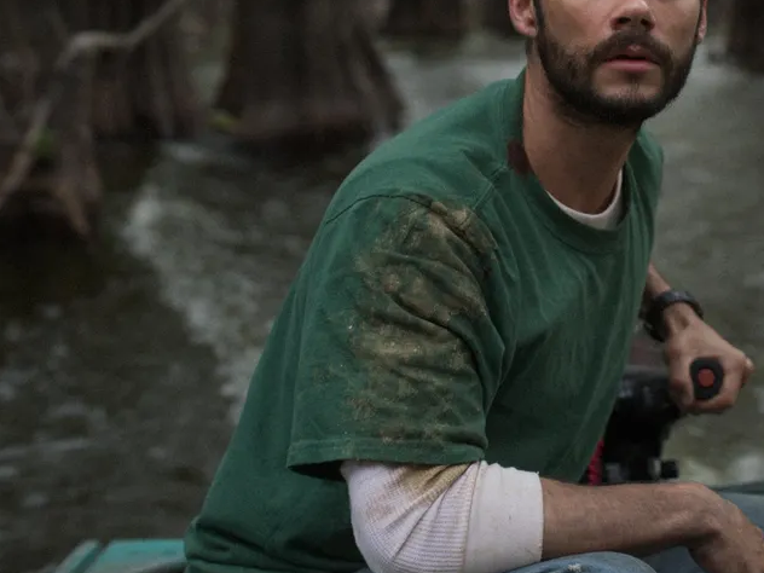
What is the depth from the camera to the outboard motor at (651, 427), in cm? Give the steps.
Edges: (586, 482), (718, 360)
Actual size parallel to the image plane ≈ 35.1 cm
Size in the image = √((718 - 586)² + (482 - 360)²) = 180 px
Focal length ≈ 1460 px
Depth = focal length × actual size / size in the image = 1460 × 35.1 / 180 = 284.7 cm
